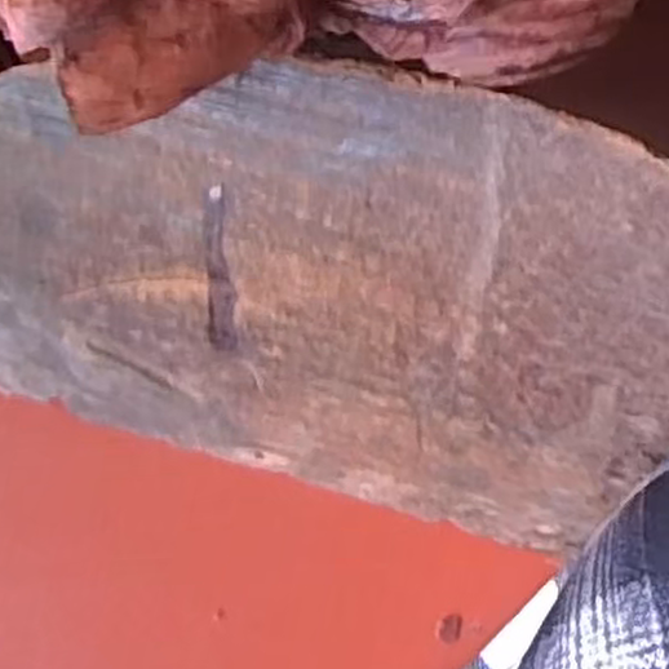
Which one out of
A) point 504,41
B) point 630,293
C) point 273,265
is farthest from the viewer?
point 273,265

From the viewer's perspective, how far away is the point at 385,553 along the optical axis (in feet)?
0.999

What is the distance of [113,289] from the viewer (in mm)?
250

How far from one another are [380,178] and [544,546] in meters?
0.133

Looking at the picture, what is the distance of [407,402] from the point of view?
0.807 ft

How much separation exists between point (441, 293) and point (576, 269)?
0.031 m

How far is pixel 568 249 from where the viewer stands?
0.203 metres

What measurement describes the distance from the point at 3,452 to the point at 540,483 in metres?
0.167

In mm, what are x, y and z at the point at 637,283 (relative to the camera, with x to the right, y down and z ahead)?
(65, -11, 204)

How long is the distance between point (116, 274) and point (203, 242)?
0.028 metres

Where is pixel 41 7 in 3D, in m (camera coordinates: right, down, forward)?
(-0.041, -0.046, 0.139)

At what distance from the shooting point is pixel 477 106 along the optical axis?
0.192 metres

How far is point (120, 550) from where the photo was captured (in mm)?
311

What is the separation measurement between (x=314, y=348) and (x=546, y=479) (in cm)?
7.1

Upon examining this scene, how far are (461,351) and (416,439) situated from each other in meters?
0.038

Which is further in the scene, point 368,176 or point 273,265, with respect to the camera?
point 273,265

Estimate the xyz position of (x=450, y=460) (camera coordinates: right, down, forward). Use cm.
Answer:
(3.1, 3.3, 26.1)

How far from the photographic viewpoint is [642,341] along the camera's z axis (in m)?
0.212

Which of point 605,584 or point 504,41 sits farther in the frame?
point 605,584

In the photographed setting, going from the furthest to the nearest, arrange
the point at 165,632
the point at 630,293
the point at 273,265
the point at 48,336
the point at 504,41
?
the point at 165,632 > the point at 48,336 > the point at 273,265 > the point at 630,293 > the point at 504,41

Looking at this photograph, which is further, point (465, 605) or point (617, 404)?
point (465, 605)

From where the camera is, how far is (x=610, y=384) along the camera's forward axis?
0.222 m

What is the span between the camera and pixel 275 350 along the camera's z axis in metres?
0.247
